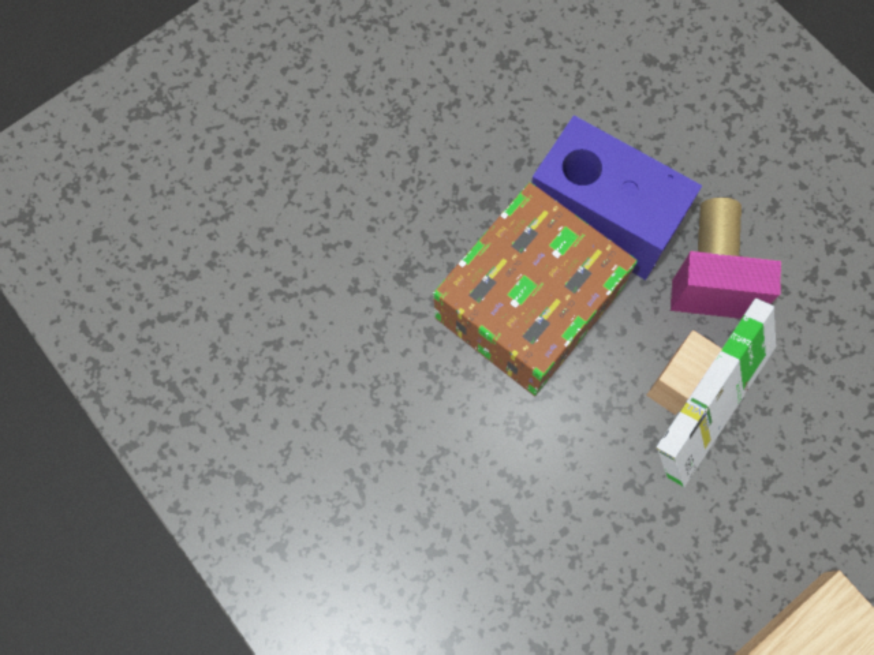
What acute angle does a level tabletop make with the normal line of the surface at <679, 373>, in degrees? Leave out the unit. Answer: 90
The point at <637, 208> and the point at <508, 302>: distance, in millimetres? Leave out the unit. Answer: 140
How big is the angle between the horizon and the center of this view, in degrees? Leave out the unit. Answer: 73
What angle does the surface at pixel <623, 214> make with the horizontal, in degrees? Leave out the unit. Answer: 0
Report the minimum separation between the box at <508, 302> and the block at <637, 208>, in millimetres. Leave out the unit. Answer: 5
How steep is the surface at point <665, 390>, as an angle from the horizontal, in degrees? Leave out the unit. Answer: 89
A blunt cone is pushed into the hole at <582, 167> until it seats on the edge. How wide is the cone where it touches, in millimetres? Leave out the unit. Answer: 35
